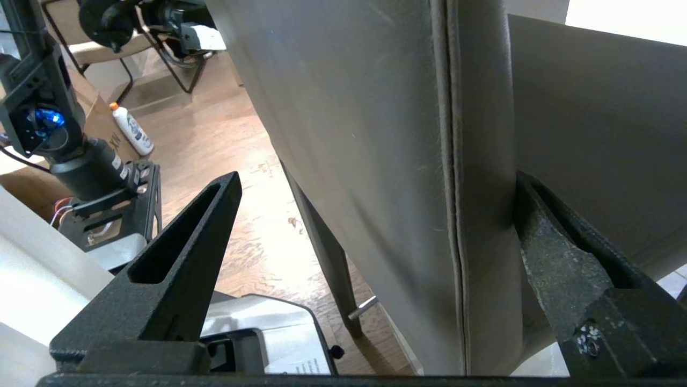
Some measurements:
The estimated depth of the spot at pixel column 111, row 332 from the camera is 2.6 inches.
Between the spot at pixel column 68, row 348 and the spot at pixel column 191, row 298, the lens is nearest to the spot at pixel column 68, row 348.
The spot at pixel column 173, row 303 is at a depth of 3.0 inches.
